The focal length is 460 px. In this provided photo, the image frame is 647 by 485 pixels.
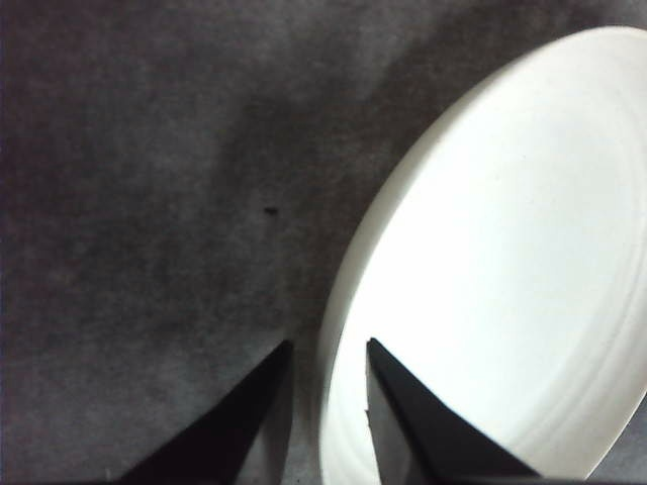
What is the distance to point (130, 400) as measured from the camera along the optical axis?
11.7 centimetres

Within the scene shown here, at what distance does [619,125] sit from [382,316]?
0.11 m

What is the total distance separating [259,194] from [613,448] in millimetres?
299

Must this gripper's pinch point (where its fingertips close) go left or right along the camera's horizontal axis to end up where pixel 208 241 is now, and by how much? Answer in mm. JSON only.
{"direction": "left", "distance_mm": 32}

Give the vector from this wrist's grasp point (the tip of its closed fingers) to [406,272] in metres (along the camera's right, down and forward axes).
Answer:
(0.021, -0.021, 0.012)

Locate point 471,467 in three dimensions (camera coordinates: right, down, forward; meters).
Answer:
(0.021, 0.033, 0.068)

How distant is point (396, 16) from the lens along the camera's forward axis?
0.12 metres

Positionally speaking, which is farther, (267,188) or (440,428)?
(267,188)

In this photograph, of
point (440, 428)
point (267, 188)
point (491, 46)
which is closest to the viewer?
point (440, 428)

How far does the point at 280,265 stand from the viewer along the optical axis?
0.421ft

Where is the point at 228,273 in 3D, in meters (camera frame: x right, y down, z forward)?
(-0.027, 0.008, 0.121)

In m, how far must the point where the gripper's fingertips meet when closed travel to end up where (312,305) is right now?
0.02

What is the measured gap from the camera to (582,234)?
0.18 meters

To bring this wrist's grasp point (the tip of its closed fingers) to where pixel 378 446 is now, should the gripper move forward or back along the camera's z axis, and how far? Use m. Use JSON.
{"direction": "back", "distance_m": 0.018}

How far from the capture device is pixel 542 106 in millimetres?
139

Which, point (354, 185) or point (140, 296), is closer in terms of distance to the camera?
point (140, 296)

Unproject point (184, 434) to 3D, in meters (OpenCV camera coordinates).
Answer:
(-0.025, 0.033, 0.078)

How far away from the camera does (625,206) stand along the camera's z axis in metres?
0.20

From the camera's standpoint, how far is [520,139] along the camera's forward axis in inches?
5.54

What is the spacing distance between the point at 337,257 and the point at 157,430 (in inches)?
2.69

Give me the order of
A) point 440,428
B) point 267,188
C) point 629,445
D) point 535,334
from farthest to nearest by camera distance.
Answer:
point 629,445 > point 535,334 > point 267,188 > point 440,428

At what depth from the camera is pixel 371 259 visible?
114 mm

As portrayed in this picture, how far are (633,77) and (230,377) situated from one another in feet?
0.52

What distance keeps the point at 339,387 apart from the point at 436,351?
0.04 metres

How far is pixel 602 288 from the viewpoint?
20.7cm

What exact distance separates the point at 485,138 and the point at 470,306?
0.06 metres

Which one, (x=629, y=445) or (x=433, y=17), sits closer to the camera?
(x=433, y=17)
